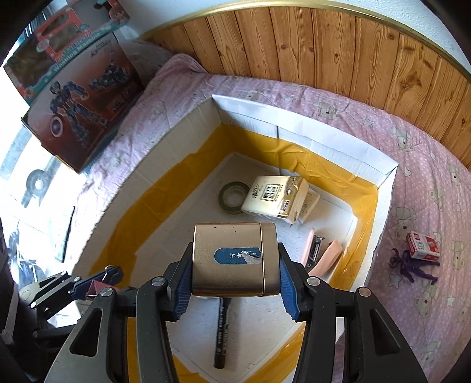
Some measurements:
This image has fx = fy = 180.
need width of the gold tin @ (234,259)
5.0 cm
Please tell me the depth of the tissue pack @ (274,197) as seen from the camera.
20.6 cm
Okay, the pink stapler @ (316,255) versus the white box @ (324,138): which one's closer to the camera?
the white box
